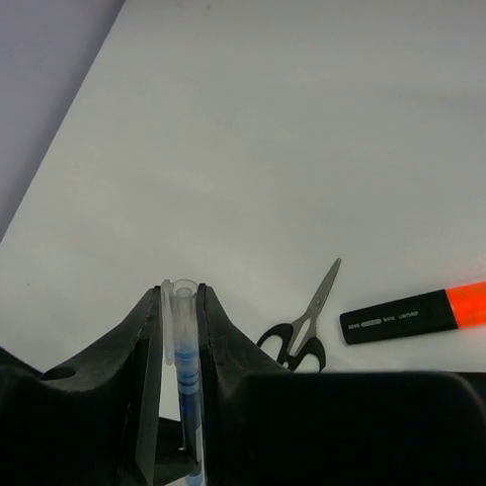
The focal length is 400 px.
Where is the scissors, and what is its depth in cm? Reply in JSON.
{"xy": [287, 331], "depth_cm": 32.6}
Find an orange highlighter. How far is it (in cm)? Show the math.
Pixel: (475, 304)
Edges: (423, 294), (430, 332)
Size in pixels = √((430 - 423)² + (332 - 294)²) = 39 px
Real size ≈ 2.5 cm
Depth = focal length × real size / size in pixels = 400 × 2.5 / 39 = 25.6 cm
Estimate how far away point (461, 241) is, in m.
0.281
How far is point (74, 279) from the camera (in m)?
0.481
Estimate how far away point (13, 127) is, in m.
0.571
